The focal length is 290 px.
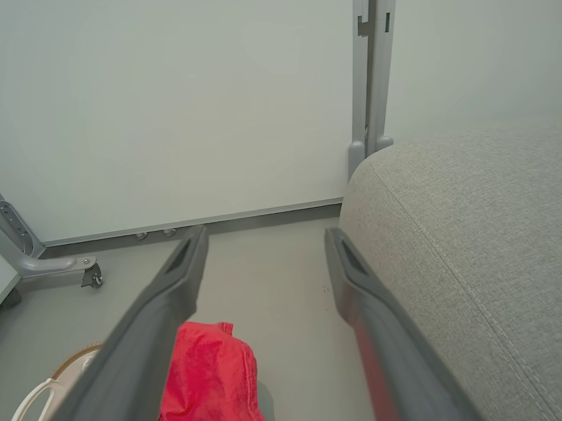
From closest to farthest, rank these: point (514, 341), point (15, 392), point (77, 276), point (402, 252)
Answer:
1. point (514, 341)
2. point (402, 252)
3. point (15, 392)
4. point (77, 276)

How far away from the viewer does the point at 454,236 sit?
0.300 metres

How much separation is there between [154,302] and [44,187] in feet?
3.176

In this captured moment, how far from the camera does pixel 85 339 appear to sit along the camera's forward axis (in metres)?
0.654

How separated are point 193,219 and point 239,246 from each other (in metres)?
0.161

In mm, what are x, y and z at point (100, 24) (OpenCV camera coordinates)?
(-374, -388, 597)

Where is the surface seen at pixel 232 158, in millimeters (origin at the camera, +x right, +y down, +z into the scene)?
(-129, -138, 784)

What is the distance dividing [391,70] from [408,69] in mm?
38

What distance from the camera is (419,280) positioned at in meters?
0.302

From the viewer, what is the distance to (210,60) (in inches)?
25.93

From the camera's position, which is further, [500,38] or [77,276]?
[77,276]

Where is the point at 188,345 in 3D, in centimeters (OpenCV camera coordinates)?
(-14.1, 20.5, 42.1)

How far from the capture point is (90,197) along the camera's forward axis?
0.814m

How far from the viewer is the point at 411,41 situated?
67.4 centimetres

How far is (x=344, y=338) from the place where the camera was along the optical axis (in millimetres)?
593

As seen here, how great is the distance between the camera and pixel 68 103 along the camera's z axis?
676 mm

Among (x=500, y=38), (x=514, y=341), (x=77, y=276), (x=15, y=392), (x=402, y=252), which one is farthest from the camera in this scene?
(x=77, y=276)

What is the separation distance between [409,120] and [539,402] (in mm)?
700

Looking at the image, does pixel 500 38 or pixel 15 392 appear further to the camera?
pixel 500 38

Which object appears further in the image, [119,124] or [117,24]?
[119,124]

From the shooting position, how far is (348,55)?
0.679 metres

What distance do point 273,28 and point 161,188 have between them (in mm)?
487

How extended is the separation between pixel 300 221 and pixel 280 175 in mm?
186
